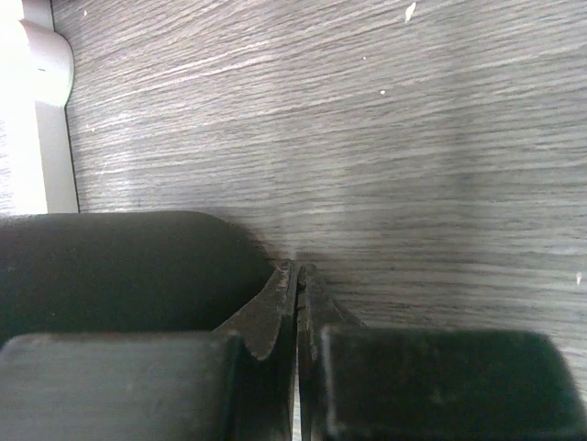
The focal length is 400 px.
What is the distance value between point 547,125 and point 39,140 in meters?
0.247

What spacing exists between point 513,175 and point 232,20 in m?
0.133

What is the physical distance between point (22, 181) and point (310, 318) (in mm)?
217

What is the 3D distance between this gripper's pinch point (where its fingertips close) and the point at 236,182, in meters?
0.050

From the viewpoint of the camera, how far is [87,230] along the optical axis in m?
0.128

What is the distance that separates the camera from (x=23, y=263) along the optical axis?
10.5 centimetres

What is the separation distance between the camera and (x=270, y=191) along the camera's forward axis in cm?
16.3

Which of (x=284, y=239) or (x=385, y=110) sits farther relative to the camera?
(x=284, y=239)

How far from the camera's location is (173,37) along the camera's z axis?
0.196 meters

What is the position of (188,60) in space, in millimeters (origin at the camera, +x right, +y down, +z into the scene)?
(-50, -76, 190)

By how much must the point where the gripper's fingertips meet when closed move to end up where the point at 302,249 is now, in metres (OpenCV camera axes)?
(0.002, -0.008, 0.005)

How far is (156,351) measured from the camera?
0.110 ft

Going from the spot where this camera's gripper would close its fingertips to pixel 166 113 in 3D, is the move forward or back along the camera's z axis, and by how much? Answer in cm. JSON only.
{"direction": "forward", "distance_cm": 4.8}

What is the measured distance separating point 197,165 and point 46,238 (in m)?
0.080

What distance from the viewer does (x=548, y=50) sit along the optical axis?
11.2 cm

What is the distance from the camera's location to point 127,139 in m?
0.213

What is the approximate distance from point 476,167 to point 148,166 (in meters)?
0.155

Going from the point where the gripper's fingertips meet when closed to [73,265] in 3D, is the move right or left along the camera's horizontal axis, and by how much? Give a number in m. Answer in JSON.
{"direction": "left", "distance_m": 0.063}

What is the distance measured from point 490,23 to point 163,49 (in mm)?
151

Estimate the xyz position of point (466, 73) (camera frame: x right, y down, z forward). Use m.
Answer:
(0.055, -0.046, 0.124)

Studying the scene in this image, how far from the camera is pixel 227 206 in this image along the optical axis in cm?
17.4

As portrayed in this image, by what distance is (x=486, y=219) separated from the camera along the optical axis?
0.120 meters

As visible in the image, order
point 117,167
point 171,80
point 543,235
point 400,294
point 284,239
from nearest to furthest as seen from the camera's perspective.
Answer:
1. point 543,235
2. point 400,294
3. point 284,239
4. point 171,80
5. point 117,167

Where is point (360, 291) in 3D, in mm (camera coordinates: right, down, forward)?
(24, 25, 141)

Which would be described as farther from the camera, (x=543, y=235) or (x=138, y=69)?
(x=138, y=69)

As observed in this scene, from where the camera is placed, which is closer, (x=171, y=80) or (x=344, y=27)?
(x=344, y=27)

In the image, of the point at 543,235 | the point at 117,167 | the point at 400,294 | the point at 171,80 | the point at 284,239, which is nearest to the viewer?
the point at 543,235
